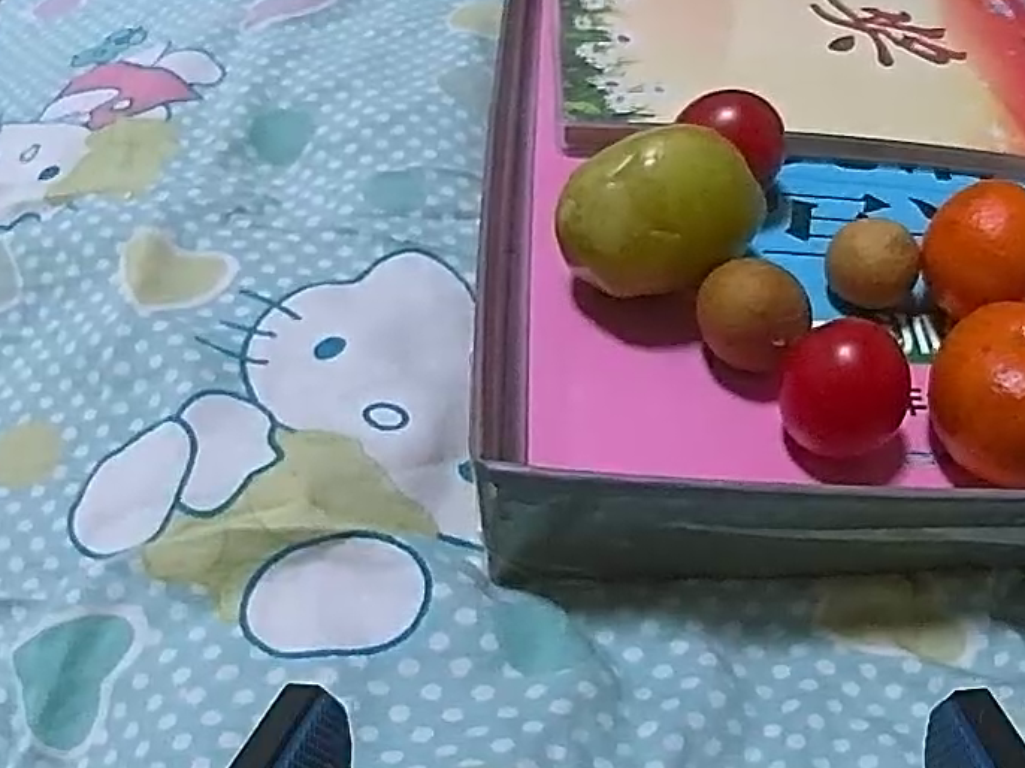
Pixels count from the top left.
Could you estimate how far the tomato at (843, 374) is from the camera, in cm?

18.1 cm

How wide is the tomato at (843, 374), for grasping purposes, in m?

0.028 m

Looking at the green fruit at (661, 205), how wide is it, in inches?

1.8 in

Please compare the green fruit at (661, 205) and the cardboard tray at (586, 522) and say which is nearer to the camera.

the cardboard tray

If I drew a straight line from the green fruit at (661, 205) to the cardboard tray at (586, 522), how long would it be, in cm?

7.3 cm

